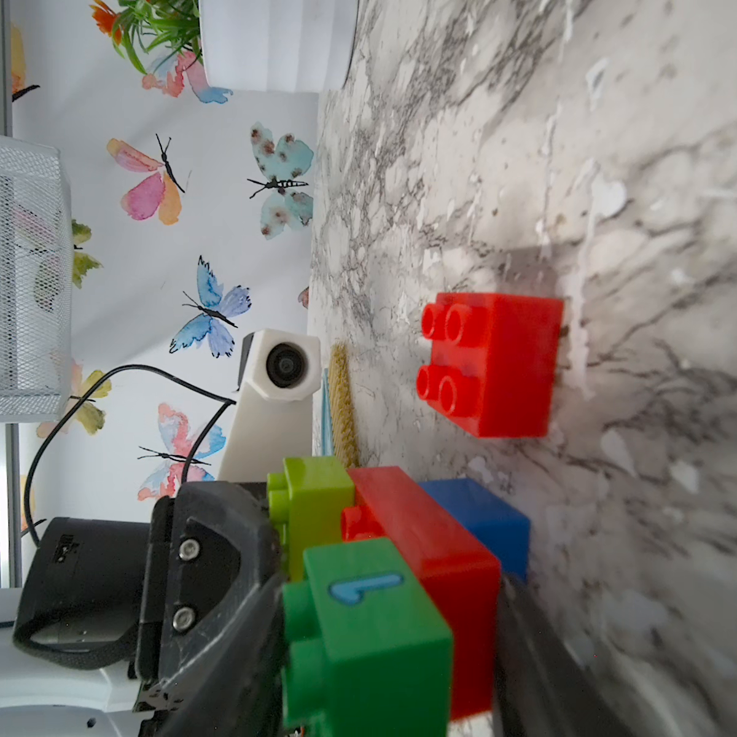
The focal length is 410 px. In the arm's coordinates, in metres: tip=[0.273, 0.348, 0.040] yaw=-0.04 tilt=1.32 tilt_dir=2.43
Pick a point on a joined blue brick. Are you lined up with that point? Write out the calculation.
Joined blue brick: at (492, 520)
Where the gripper would land if lowered straight down: (524, 586)
Offset right in the picture ≈ 0.000 m
Offset up in the picture ≈ 0.015 m
Picture right, in the arm's axes = (cos(yaw), sin(yaw)) = (cos(-0.04), sin(-0.04)) = (0.999, -0.040)
Picture up, in the arm's axes = (-sin(yaw), cos(yaw)) = (0.040, 0.999)
Move = offset right · picture right + offset up · picture up = 0.000 · (0.999, -0.040) + 0.015 · (0.040, 0.999) = (0.001, 0.015) m
New position = tip + move = (0.273, 0.348) + (0.001, 0.015) = (0.274, 0.363) m
Length of the move = √(0.001² + 0.015²) = 0.015 m
Lined up (within 0.02 m)? 0.015 < 0.02, so yes
